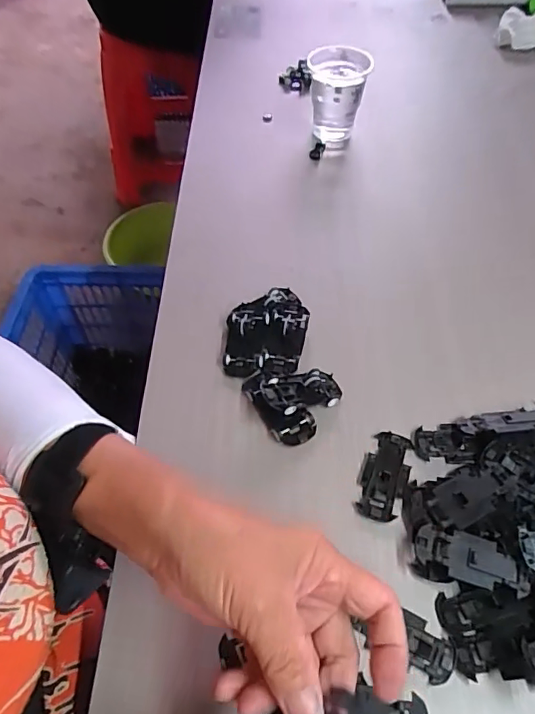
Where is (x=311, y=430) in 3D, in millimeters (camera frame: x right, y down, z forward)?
(31, 53, 358)

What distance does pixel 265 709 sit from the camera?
8.52 inches

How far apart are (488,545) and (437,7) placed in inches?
28.90

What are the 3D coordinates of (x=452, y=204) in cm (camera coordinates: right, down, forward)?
(25.8, -21.1, 72.0)

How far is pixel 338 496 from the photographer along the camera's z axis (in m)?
0.333

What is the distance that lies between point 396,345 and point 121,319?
1.792ft

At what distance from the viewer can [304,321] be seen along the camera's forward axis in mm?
408

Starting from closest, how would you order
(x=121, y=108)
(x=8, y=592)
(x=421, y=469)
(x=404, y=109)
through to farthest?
1. (x=8, y=592)
2. (x=421, y=469)
3. (x=404, y=109)
4. (x=121, y=108)

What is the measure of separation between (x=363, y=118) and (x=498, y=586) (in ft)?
1.855

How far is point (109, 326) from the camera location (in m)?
1.037

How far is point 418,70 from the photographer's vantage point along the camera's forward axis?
2.072ft

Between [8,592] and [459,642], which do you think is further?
[459,642]

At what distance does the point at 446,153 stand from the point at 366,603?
61.3 centimetres

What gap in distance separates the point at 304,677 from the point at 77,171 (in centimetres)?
187.3

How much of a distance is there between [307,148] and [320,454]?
372mm

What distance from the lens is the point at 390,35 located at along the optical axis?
0.649 metres

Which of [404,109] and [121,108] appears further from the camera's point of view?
[121,108]

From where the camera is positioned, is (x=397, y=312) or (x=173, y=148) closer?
(x=397, y=312)

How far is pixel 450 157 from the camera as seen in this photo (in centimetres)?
68.1

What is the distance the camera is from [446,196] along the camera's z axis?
2.330 ft

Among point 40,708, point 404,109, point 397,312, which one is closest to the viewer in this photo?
point 40,708

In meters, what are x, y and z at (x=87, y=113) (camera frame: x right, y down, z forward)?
(-0.661, -0.891, 1.893)

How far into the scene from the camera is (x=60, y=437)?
0.284m
